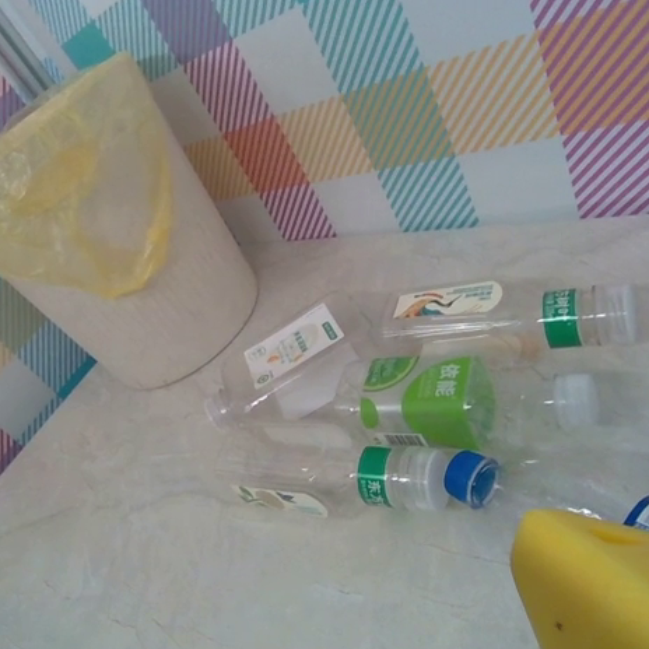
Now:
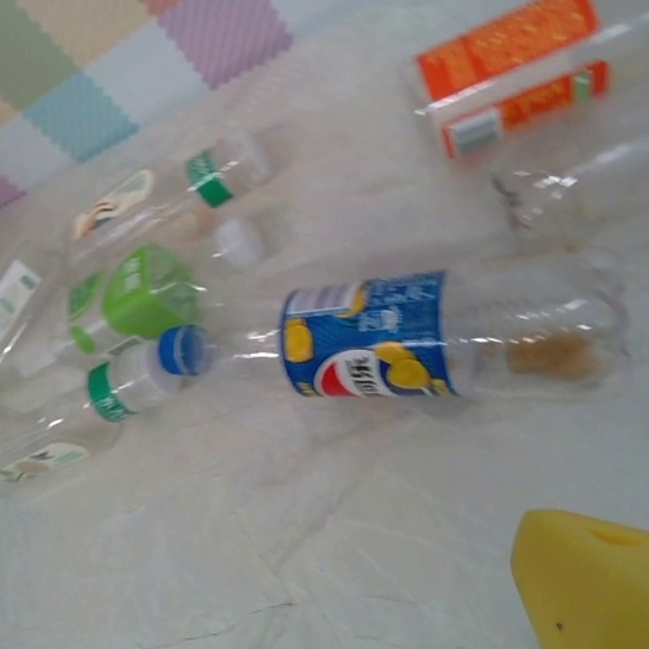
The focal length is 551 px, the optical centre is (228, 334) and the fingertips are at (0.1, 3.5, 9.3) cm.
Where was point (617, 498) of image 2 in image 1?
out of view
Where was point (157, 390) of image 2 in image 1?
[427, 500]
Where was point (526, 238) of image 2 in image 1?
out of view
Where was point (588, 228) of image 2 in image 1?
out of view
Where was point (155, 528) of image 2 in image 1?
[366, 625]
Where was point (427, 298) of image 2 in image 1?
out of view
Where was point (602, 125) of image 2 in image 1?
out of view
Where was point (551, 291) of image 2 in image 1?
out of view
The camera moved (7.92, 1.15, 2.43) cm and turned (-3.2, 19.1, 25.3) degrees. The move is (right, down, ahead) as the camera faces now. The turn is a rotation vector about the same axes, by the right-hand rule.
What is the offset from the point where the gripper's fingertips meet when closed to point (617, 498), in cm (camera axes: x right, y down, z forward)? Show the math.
Match in image 1: out of view, so can't triangulate
Depth ≈ 21.5 cm
Right of the camera ≈ 15.4 cm
Down from the camera ≈ 6.5 cm
From the fingertips = (right, down, depth) − fingertips = (15.4, 6.5, 21.5) − (0.1, 3.5, 9.3) = (15.3, 3.0, 12.2) cm
If I closed now, would that point be between the fingertips? no
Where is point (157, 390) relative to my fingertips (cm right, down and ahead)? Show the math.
Match in image 1: (427, 500)
Lens distortion: small
Corrected for the turn = (427, 500) rotated by (3.2, -19.1, -25.3) degrees = (280, 403)
Parallax in x = 280 − 157 = 123 px
Pixels from centre = 280 − 228 = 52 px
Depth = (focal length × move right − pixels from centre × move ahead) ÷ parallax = (551 × 7.92 − 52 × 2.43) ÷ 123 = (4363.92 − 126.36) ÷ 123 = 4237.56 ÷ 123 = 34.5 cm
Right of the camera = (x − centre x) × depth ÷ focal length = (157 − 228) × 34.5 ÷ 551 = -4.4 cm
Down from the camera = (y − centre y) × depth ÷ focal length = (390 − 334) × 34.5 ÷ 551 = 3.5 cm
From the fingertips = (right, down, depth) − fingertips = (-4.4, 3.5, 34.5) − (0.1, 3.5, 9.3) = (-4.5, 0.0, 25.2) cm
If I closed now, would that point be between the fingertips? no
